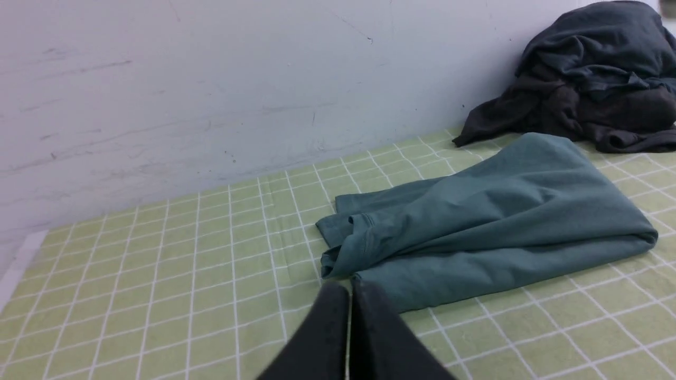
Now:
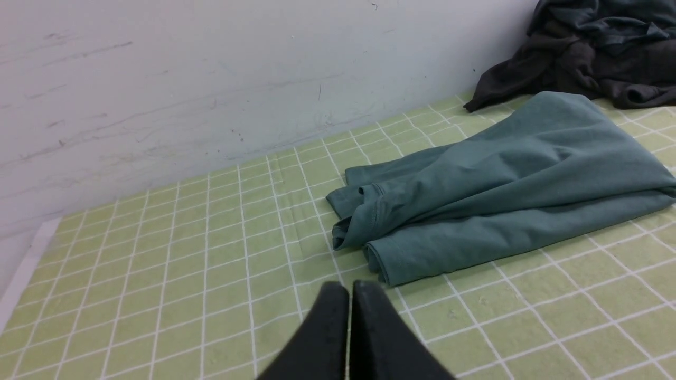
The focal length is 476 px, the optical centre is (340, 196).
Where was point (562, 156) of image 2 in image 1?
[545, 198]
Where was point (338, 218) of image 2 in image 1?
[327, 246]
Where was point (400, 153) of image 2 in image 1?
[390, 183]
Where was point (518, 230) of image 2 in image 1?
[502, 268]
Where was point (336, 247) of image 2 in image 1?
[324, 275]
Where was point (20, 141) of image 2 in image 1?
[12, 152]
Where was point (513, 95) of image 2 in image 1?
[500, 133]
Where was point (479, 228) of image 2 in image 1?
[464, 264]
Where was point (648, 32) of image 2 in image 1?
[630, 82]
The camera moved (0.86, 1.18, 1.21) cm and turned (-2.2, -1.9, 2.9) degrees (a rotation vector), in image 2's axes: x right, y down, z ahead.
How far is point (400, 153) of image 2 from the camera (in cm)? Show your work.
Match in image 1: (390, 183)
Lens distortion: small
With the camera's turn undone = (390, 183) rotated by (2.2, 1.9, -2.9) degrees = (405, 162)
Shift in y = 162 - 153 = 9 px, too small to triangulate
Depth ≈ 69.8 cm
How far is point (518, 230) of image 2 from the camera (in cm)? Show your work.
Match in image 1: (502, 268)
Lens distortion: small
With the camera's turn undone = (502, 268) rotated by (2.2, 1.9, -2.9) degrees = (522, 241)
Shift in y = 241 - 230 = 11 px
Pixels from centre = 241 - 196 = 45 px
Depth = (focal length × move down - pixels from centre × move ahead) / shift = (476 × 1.18 - 45 × 1.21) / 11 = (561.68 - 54.45) / 11 = 507.23 / 11 = 46.1 cm
